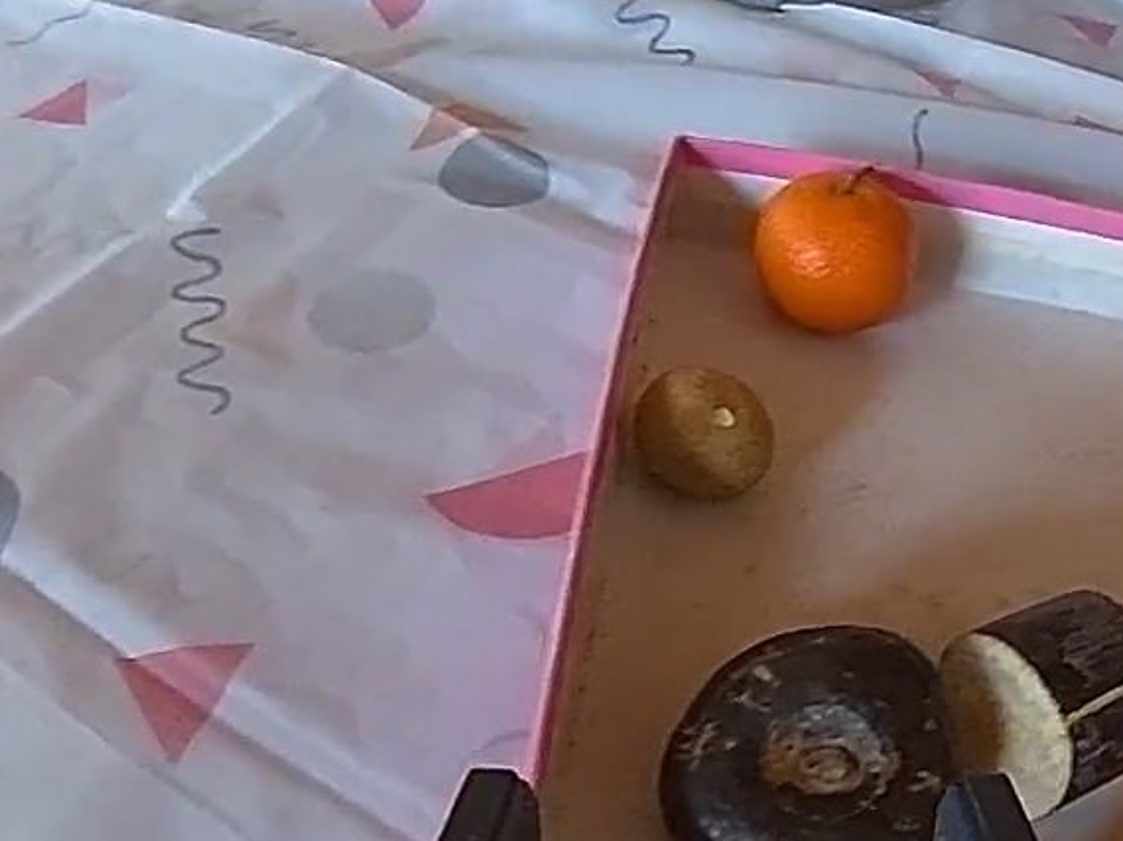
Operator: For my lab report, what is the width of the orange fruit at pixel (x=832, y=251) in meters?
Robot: Approximately 0.037 metres.
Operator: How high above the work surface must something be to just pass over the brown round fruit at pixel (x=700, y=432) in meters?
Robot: Approximately 0.026 metres.
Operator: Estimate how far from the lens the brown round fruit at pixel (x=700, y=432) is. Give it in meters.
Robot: Approximately 0.234 metres.
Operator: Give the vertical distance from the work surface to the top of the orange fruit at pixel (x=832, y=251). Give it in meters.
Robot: Approximately 0.036 metres.
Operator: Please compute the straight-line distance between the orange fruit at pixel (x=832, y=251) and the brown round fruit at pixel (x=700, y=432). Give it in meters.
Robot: Approximately 0.064 metres.
